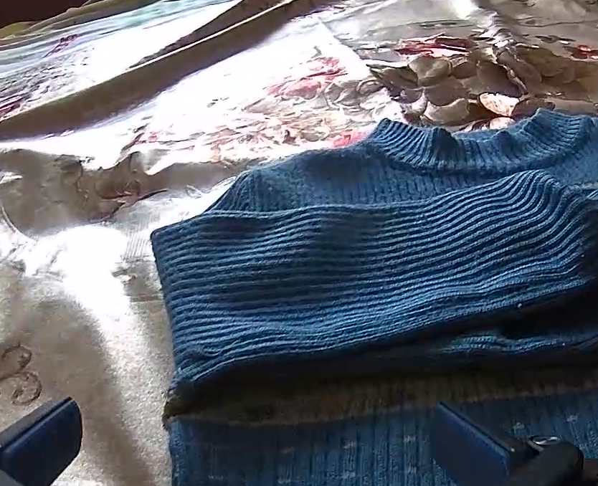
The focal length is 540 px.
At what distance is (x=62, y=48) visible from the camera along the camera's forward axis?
87.1 cm

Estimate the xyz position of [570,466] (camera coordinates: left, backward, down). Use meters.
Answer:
(-0.050, -0.082, 0.039)

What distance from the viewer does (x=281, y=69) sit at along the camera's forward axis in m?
0.50

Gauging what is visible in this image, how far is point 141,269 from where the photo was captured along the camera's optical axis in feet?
0.97

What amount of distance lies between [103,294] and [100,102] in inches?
11.98

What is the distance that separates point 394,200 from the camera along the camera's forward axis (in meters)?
0.29

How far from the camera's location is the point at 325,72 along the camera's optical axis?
47.1cm

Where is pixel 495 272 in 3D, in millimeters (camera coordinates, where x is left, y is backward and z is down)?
(-84, -219, 12)

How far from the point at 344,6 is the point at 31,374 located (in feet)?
2.01

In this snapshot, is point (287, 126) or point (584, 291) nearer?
point (584, 291)

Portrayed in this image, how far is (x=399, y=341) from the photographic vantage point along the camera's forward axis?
0.20 meters

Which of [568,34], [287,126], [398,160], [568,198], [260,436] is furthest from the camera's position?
[568,34]

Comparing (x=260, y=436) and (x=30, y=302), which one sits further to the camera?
(x=30, y=302)

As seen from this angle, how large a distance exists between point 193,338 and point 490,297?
12.3 centimetres

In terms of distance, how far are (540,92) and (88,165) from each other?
1.185 feet

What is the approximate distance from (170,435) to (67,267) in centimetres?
15.8

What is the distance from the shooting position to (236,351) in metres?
0.20

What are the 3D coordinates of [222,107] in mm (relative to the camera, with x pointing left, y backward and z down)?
(65, -452, -119)

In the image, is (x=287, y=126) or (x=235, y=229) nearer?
(x=235, y=229)

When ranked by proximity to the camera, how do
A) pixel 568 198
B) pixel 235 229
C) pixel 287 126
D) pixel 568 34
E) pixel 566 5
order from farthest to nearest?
pixel 566 5 > pixel 568 34 > pixel 287 126 > pixel 235 229 > pixel 568 198

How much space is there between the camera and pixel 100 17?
1.07m

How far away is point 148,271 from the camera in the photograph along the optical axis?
293 mm

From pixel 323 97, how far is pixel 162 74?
223mm
